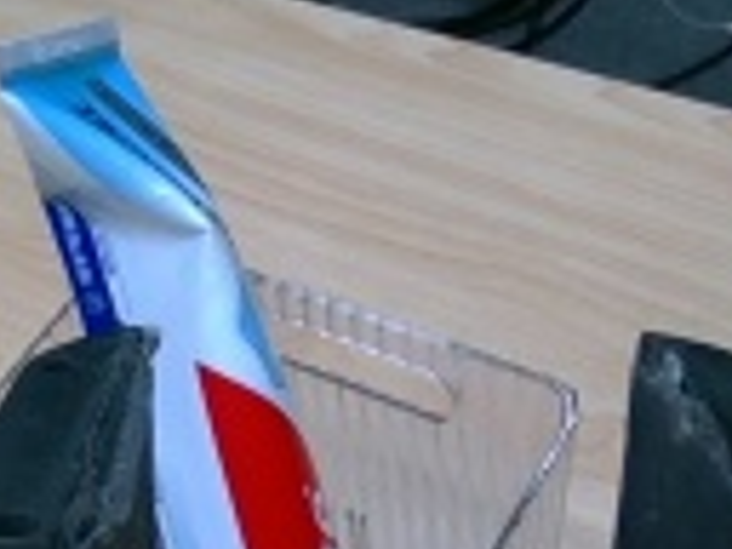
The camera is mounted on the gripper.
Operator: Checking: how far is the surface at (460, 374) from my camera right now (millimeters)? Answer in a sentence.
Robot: In this image, the depth of the surface at (460, 374) is roughly 243 millimeters.
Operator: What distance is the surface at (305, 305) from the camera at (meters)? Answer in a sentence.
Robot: The surface at (305, 305) sits 0.258 meters from the camera.
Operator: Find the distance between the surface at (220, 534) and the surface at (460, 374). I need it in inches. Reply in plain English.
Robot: Straight-line distance, the surface at (220, 534) to the surface at (460, 374): 2.2 inches.
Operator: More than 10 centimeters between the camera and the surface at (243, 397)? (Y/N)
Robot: Y.
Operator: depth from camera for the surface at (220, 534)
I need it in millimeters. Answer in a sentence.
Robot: Along the camera's viewing axis, the surface at (220, 534) is 237 millimeters out.
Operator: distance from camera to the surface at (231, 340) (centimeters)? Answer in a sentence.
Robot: The surface at (231, 340) lies at roughly 23.6 centimeters from the camera.
